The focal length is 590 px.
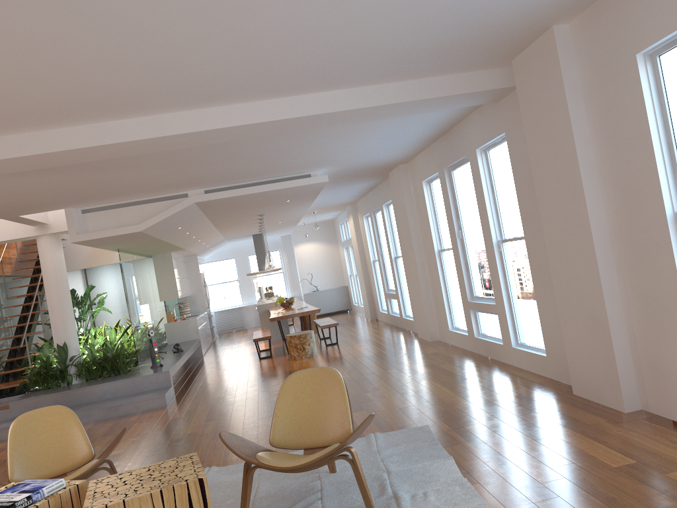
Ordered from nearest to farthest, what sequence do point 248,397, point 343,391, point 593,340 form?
point 343,391 → point 593,340 → point 248,397

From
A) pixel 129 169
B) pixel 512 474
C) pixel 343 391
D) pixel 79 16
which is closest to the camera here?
pixel 79 16

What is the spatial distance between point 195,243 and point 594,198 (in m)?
9.28

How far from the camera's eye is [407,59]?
4.36m

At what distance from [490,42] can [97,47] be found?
2711mm

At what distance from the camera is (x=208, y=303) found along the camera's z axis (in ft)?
50.5

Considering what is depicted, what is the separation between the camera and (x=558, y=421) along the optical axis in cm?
422

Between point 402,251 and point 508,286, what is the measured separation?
13.0 feet

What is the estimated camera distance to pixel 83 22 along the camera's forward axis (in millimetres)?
2913

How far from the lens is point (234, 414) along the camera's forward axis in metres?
6.32

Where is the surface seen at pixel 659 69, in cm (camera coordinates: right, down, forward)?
(195, -112, 356)

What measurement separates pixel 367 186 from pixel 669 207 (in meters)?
7.48

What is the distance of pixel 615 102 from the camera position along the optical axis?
385 centimetres

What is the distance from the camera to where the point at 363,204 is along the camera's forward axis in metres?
12.7

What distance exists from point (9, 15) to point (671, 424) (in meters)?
4.41

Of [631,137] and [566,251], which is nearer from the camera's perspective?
[631,137]

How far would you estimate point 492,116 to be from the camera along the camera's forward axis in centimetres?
568

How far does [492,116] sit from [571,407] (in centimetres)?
279

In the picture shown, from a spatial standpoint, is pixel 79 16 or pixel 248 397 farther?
pixel 248 397

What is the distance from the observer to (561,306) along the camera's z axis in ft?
15.6

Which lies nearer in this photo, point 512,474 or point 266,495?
point 512,474

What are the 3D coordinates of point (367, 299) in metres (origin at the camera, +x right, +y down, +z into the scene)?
(0.68, 1.06, 13.50)

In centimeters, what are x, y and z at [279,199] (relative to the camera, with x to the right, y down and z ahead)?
(-90, -83, 892)
